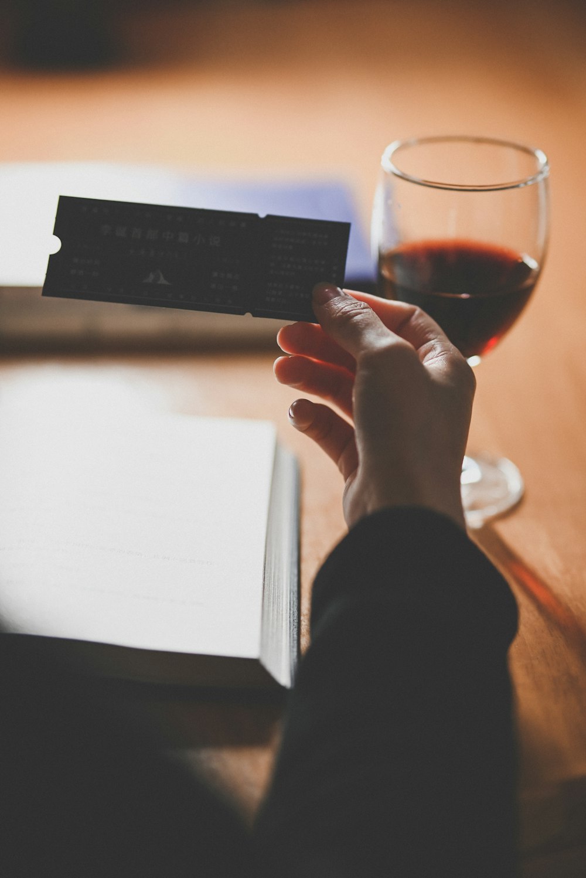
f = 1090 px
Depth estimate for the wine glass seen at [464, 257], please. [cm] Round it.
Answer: about 49 cm
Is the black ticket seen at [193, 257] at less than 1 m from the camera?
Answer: yes
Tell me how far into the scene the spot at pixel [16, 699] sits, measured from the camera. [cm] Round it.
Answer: about 32 cm
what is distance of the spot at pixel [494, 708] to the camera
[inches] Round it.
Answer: about 14 in
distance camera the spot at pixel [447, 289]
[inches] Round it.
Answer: about 19 in
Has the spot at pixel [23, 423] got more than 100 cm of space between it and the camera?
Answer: no
